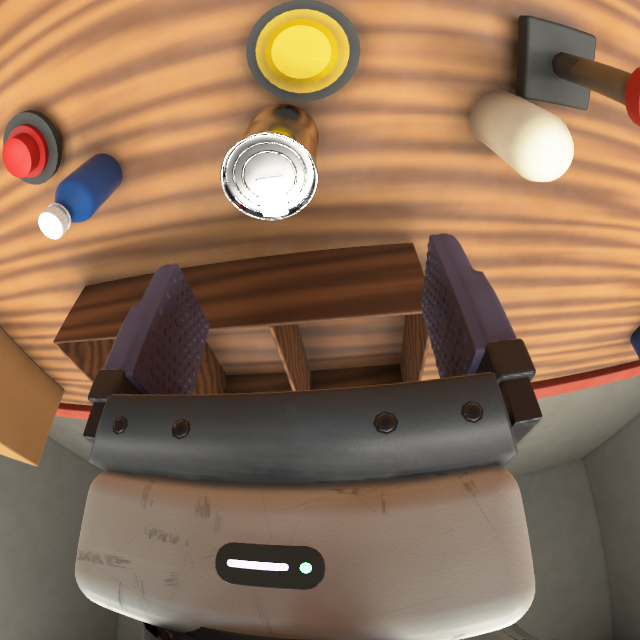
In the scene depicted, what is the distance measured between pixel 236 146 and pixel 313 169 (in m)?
0.04

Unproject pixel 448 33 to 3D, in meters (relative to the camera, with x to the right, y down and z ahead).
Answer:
(0.081, -0.180, 0.143)

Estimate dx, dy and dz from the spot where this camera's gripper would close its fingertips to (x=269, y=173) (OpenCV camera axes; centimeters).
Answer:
(-2.0, -6.0, 2.5)

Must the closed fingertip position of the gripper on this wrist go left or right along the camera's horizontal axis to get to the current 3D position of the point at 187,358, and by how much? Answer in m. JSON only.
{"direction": "left", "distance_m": 0.046}

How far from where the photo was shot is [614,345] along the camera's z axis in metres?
0.39

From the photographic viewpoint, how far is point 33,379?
0.41m

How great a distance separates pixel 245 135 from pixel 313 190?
45 mm

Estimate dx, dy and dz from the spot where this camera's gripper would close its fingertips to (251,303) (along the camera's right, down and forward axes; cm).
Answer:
(-4.5, 0.2, 11.3)

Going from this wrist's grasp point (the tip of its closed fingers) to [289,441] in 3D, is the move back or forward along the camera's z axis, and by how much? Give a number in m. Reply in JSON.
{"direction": "back", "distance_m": 0.069}

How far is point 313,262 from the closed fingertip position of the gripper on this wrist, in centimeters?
14.0

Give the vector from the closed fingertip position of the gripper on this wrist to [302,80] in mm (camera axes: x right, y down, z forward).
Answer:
(-4, -118, 20)

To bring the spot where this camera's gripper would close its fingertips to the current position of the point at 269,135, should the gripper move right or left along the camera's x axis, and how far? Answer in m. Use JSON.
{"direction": "left", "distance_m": 0.018}

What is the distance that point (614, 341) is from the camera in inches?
15.06

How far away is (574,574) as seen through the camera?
3.13 meters

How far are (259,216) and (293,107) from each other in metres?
0.08

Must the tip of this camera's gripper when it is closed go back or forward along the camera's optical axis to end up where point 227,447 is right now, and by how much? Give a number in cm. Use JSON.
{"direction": "back", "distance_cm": 6.9}

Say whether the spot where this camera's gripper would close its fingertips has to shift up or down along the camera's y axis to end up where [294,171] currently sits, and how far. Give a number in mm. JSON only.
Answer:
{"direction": "up", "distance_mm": 60}

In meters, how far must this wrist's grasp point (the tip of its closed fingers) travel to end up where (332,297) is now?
0.11

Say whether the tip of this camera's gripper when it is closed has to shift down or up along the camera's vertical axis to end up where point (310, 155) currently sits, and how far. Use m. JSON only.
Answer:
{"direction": "up", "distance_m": 0.064}

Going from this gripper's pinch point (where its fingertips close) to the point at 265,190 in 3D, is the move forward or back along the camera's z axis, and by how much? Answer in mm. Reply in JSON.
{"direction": "forward", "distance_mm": 30}
